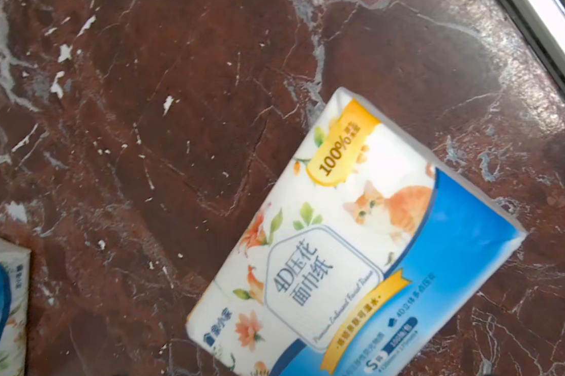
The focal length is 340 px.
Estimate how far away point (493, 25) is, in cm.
17.7
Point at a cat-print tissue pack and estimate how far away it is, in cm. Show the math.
Location: (375, 240)
Opposite edges: (262, 205), (429, 339)
Size in pixels = √((429 - 262)² + (339 - 205)²) = 214 px
True size ≈ 8.6 cm
Distance = focal length · true size / size in pixels = 340 · 8.6 / 214 = 13.7 cm
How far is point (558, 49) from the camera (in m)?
0.172
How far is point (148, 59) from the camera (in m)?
0.221
